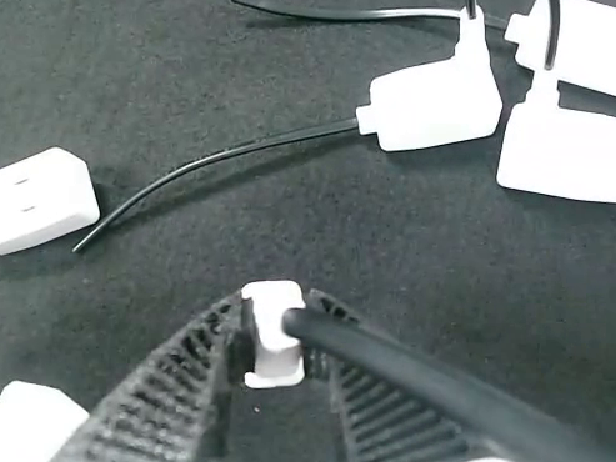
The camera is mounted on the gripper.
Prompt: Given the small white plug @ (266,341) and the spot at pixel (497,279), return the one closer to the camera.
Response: the small white plug @ (266,341)

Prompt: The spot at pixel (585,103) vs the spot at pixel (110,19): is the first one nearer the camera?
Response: yes

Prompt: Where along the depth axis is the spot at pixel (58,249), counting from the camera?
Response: roughly 236 mm

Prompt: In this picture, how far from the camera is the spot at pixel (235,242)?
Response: roughly 228 mm

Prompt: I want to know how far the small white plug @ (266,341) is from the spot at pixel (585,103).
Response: roughly 184 mm

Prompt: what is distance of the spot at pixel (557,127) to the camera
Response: roughly 206 mm

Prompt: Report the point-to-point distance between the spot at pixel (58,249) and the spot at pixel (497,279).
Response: roughly 175 mm

